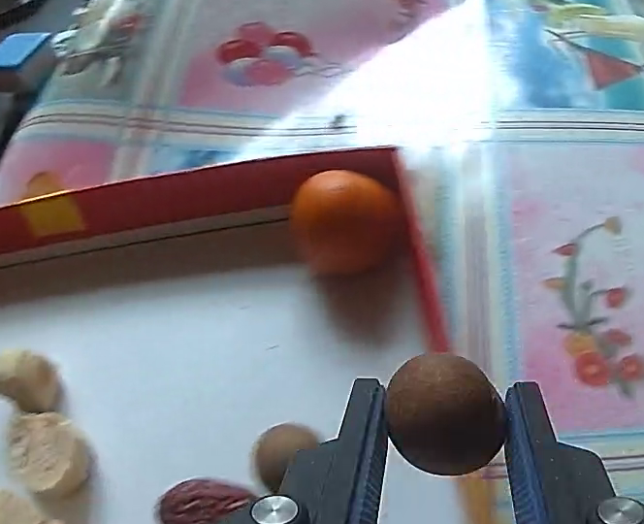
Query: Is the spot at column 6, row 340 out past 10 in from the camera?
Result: No.
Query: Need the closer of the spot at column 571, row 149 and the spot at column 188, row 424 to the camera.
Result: The spot at column 188, row 424.
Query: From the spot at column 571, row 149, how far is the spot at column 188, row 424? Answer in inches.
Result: 7.1 in.
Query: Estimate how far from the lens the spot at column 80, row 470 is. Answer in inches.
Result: 6.6 in.
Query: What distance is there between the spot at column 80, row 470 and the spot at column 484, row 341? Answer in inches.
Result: 5.4 in.
